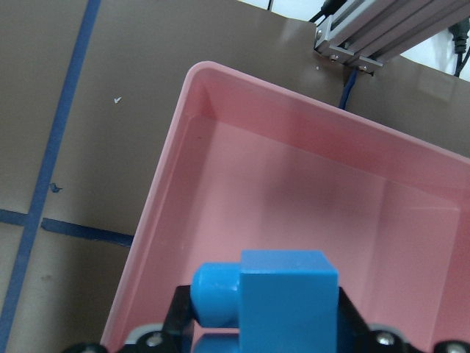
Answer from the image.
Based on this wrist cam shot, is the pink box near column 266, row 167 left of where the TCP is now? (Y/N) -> N
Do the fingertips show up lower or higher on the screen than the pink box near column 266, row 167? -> lower
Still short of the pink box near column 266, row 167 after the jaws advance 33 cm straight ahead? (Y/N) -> N
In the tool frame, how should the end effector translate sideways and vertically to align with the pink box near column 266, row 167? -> right: 1.3 cm; up: 5.3 cm
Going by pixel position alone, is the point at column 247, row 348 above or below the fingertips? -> below
